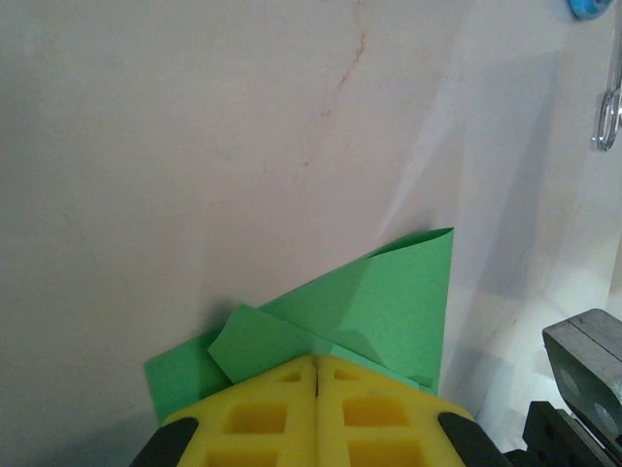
> How far does the hand have to reach forward to get level with the green paper sheet at [379, 305], in meters? Format: JSON
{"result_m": 0.02}
> Measure the sideways offset of the green paper sheet at [379, 305] from the jaws. Measure in meters. Format: JSON Use signs: + is right.
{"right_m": 0.02}
